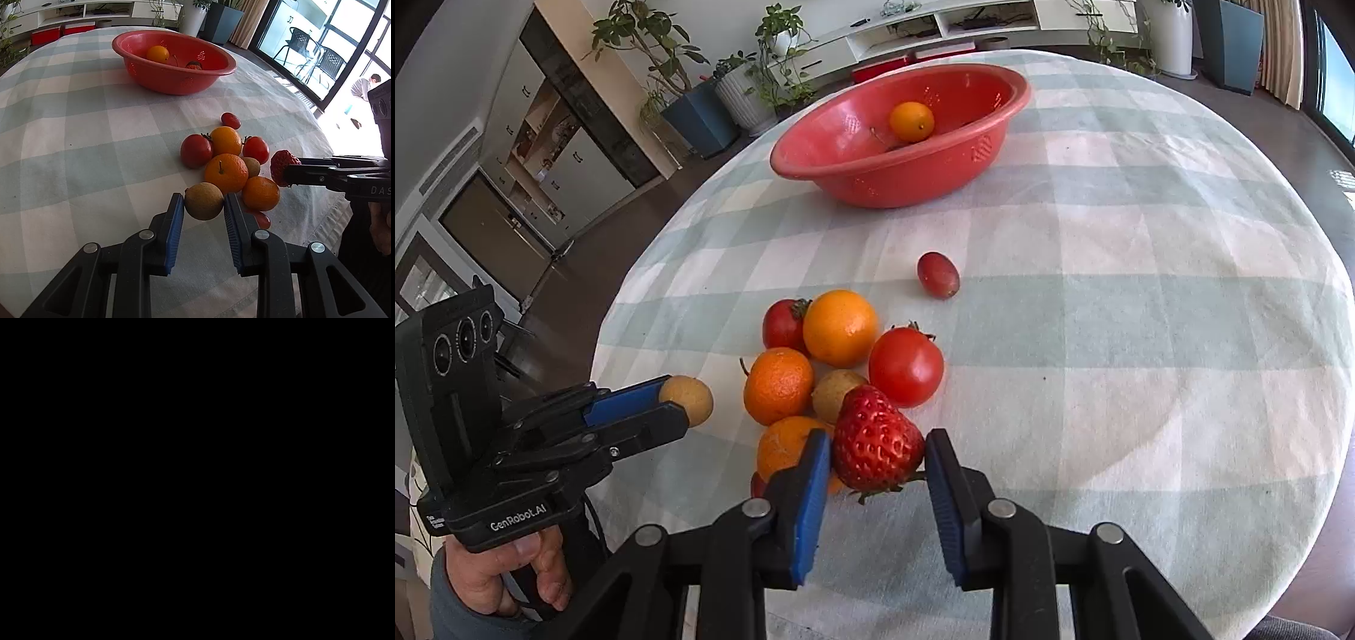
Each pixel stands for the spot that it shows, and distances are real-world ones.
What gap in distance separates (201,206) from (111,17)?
2.074 m

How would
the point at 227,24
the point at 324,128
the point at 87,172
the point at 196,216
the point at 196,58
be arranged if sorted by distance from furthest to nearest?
1. the point at 227,24
2. the point at 324,128
3. the point at 196,58
4. the point at 87,172
5. the point at 196,216

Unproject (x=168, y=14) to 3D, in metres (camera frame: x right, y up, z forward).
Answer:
(-0.305, 1.500, 1.507)

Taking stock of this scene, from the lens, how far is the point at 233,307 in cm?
10.7

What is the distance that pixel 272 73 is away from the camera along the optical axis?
1.958 m

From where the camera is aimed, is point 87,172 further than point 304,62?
No

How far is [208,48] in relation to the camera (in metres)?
0.307

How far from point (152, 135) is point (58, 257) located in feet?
0.510

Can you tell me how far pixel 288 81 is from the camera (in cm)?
197.1

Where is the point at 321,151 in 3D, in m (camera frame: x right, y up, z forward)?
(0.233, 0.013, 0.291)

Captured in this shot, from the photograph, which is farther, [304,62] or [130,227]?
[304,62]

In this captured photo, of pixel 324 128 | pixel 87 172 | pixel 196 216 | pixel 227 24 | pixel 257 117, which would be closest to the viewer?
pixel 196 216

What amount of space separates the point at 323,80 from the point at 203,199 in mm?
2586

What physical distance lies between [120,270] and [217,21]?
239.5cm

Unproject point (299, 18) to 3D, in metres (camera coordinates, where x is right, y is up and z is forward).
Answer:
(1.479, 1.998, 1.802)

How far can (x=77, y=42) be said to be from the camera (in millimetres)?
308

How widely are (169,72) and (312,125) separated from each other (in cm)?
31.5

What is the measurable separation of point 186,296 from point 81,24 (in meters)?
2.177

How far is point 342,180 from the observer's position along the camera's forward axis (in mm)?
115

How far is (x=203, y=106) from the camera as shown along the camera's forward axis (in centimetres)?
26.2

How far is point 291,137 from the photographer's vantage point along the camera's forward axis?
0.283 meters

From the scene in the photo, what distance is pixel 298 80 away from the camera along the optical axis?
1.943 metres

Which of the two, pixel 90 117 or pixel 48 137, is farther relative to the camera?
pixel 90 117
